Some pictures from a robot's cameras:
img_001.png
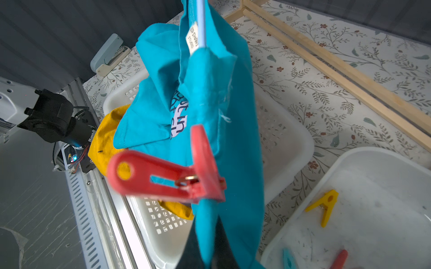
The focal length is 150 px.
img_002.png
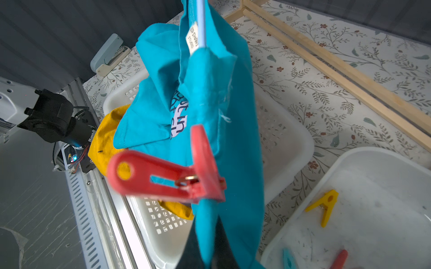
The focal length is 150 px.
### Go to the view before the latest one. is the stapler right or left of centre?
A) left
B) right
A

